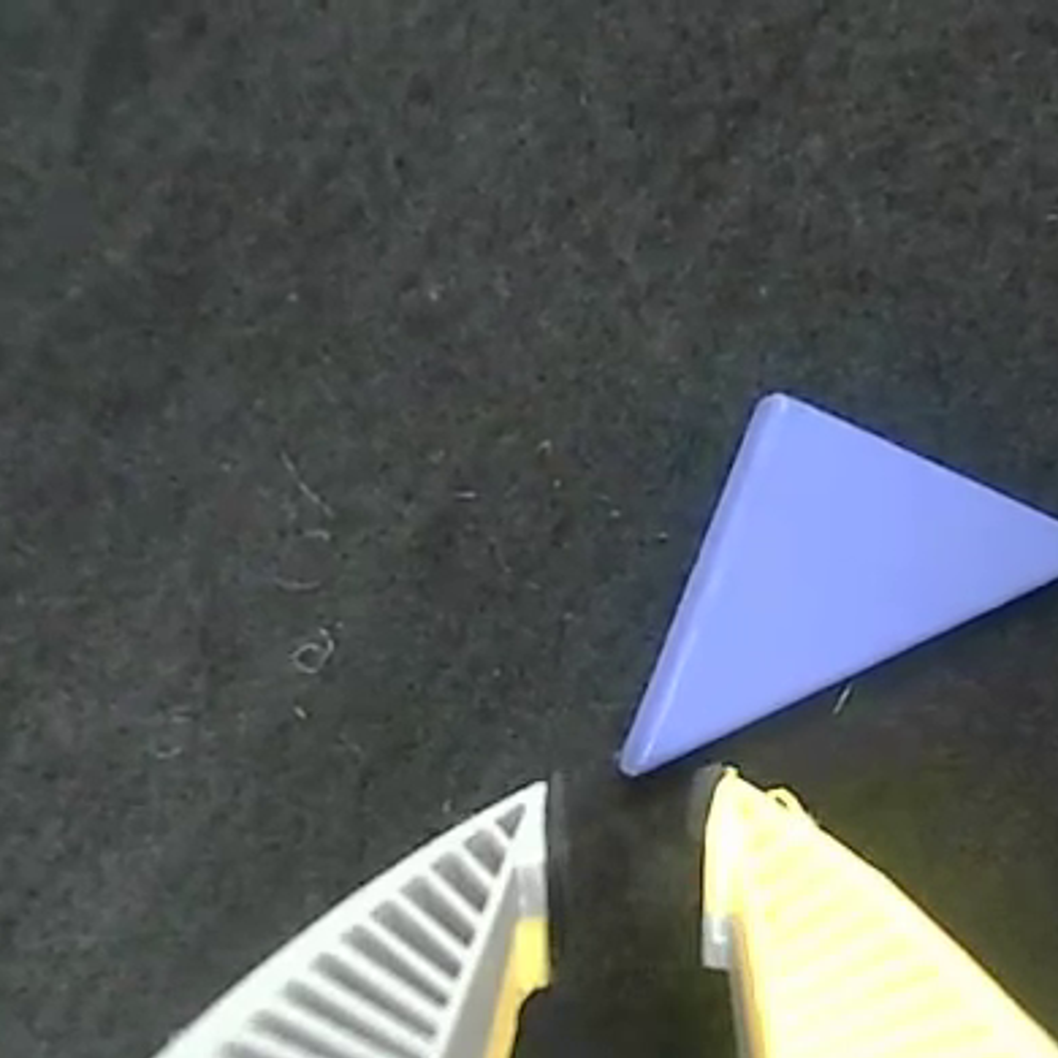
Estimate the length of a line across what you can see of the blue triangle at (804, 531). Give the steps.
Real size ≈ 3.3 cm
Opposite edges: (752, 420), (867, 665)
Size in the image = sqrt((867 - 752)^2 + (665 - 420)^2) = 271 px
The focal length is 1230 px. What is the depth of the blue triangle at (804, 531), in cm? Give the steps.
Distance from the camera = focal length * real size / size in the image = 1230 * 3.3 / 271 = 15.0 cm
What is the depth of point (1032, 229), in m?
0.160
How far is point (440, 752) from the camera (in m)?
0.146
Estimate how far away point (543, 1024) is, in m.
0.148
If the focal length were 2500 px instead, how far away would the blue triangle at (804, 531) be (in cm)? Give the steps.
Distance from the camera = focal length * real size / size in the image = 2500 * 3.3 / 271 = 30.4 cm
